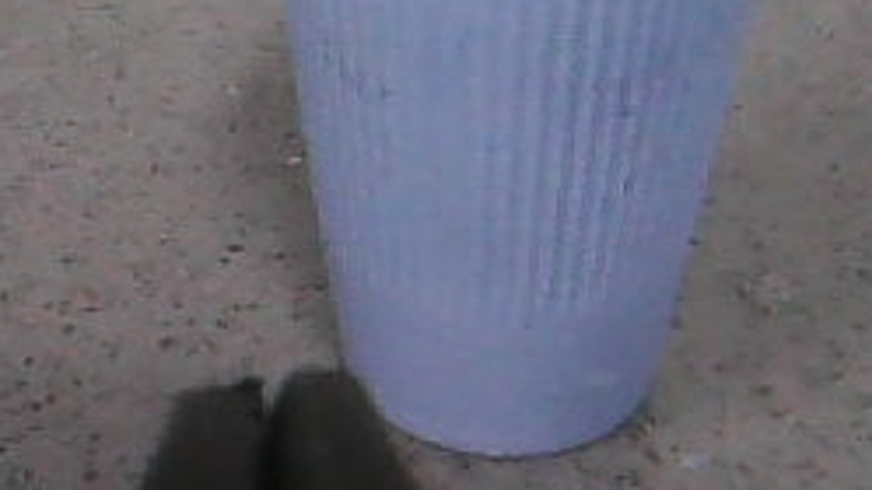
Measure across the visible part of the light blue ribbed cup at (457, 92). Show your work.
Real size ≈ 6.9 cm
Opposite edges: (302, 118), (741, 47)
Size in pixels = sqrt((741 - 302)^2 + (118 - 47)^2) = 445 px
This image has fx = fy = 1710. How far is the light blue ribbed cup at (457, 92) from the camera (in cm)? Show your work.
Distance = focal length * real size / size in pixels = 1710 * 6.9 / 445 = 26.5 cm
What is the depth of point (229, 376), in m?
0.310
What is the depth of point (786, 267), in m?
0.335
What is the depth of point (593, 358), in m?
0.278
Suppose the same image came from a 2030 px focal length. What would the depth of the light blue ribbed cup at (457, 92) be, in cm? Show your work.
Distance = focal length * real size / size in pixels = 2030 * 6.9 / 445 = 31.5 cm
